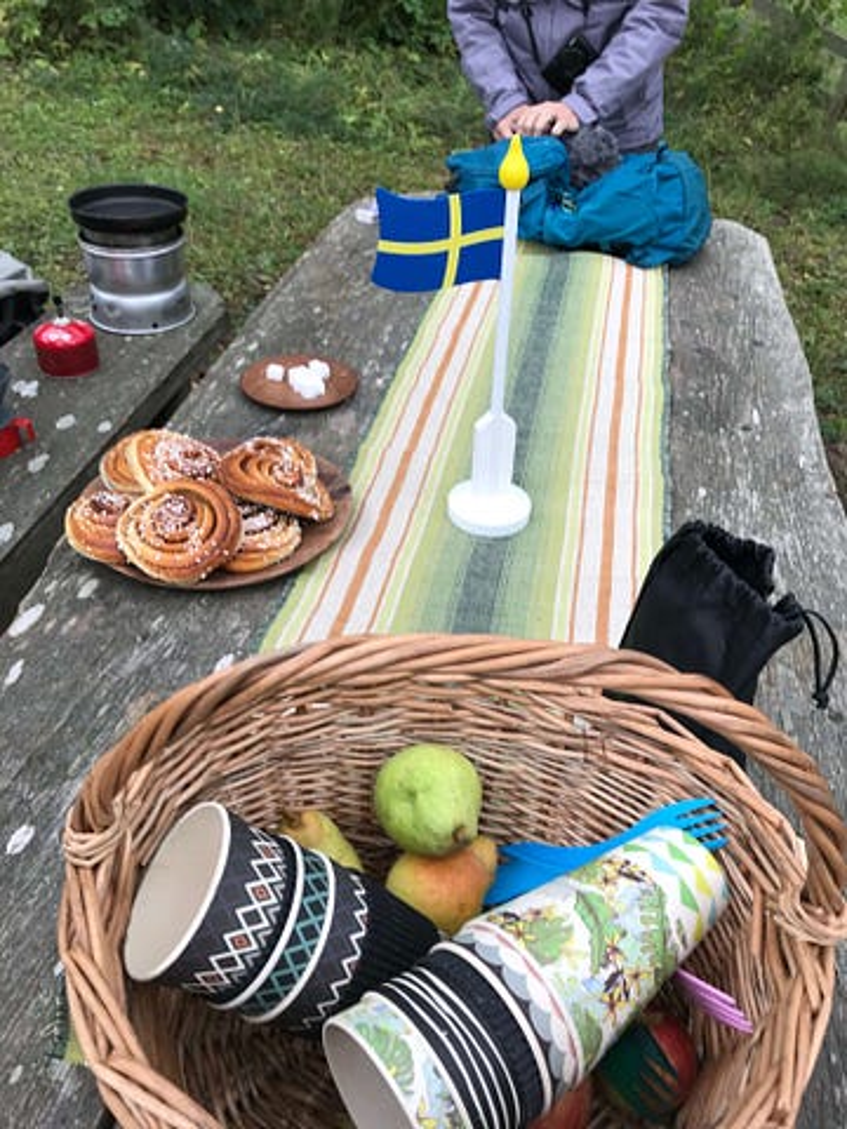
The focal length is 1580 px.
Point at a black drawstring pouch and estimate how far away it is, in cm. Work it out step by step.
Pixel: (718, 615)
Opposite edges: (664, 544), (819, 704)
Apparent span = sqrt((819 - 664)**2 + (704 - 544)**2) = 223 px
Actual span ~ 15.0 cm
Distance from the camera = focal length * actual span / apparent span = 1580 * 15.0 / 223 = 106.3 cm
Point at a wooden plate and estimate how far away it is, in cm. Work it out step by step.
Pixel: (285, 565)
Opposite edges: (107, 568), (351, 509)
Apparent span = sqrt((351 - 107)**2 + (568 - 509)**2) = 251 px
Actual span ~ 21.4 cm
Distance from the camera = focal length * actual span / apparent span = 1580 * 21.4 / 251 = 134.7 cm
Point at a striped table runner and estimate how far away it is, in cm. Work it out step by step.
Pixel: (554, 462)
Opposite edges: (389, 631), (652, 274)
Apparent span = sqrt((652 - 389)**2 + (631 - 274)**2) = 443 px
Actual span ~ 42.0 cm
Distance from the camera = focal length * actual span / apparent span = 1580 * 42.0 / 443 = 149.8 cm
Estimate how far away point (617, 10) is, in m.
2.161
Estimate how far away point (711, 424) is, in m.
1.576
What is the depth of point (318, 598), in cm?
130.6
